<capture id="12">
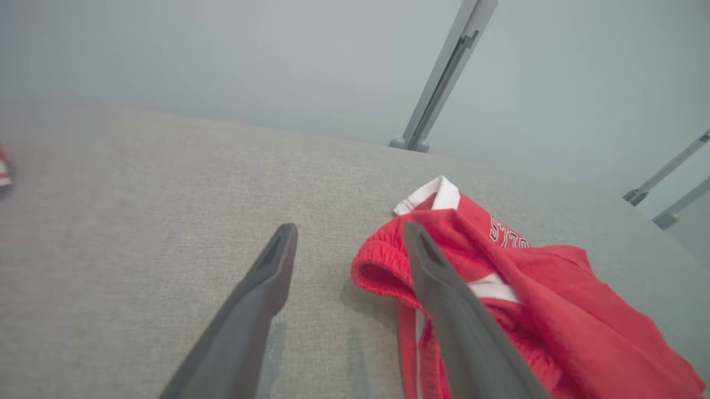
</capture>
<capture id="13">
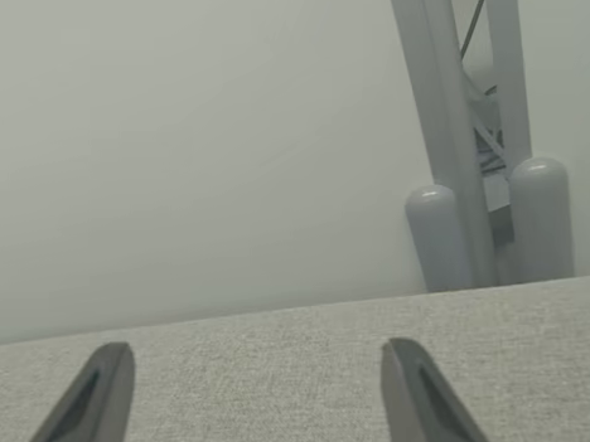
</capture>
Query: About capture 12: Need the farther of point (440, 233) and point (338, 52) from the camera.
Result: Point (338, 52)
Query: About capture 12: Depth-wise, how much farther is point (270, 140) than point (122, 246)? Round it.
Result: 0.15 m
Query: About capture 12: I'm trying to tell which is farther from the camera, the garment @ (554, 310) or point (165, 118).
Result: Point (165, 118)
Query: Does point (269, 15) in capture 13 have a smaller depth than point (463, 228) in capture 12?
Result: Nope
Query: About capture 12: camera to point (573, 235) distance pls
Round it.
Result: 0.35 m
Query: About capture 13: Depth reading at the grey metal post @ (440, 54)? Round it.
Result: 0.43 m
